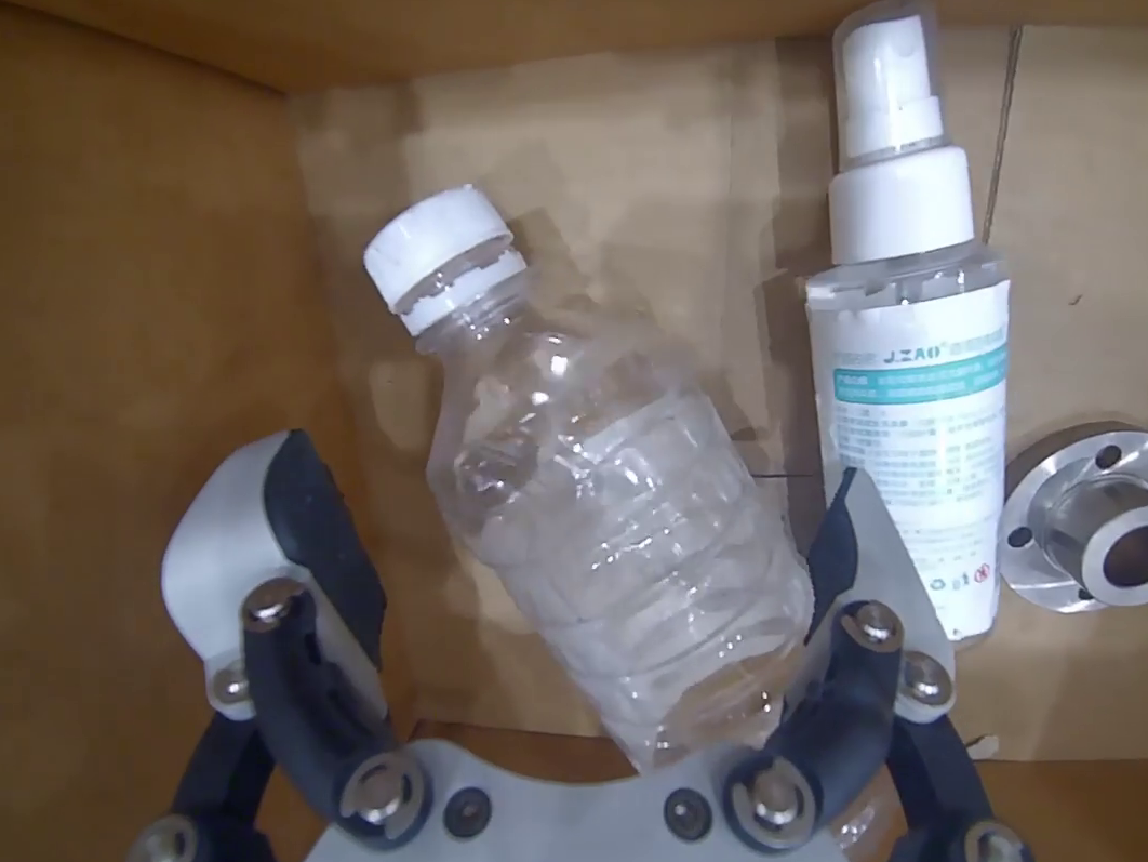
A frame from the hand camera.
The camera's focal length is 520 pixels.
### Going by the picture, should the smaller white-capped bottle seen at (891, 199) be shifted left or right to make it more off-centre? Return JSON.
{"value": "right"}

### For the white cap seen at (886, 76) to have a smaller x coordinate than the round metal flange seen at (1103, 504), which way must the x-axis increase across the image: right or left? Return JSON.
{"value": "right"}

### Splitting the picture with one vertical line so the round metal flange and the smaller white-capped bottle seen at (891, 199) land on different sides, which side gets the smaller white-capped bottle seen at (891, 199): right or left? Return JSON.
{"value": "left"}

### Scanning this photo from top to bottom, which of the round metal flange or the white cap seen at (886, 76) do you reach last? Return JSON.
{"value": "the round metal flange"}

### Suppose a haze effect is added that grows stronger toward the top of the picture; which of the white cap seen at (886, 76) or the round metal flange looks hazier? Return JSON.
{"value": "the white cap"}

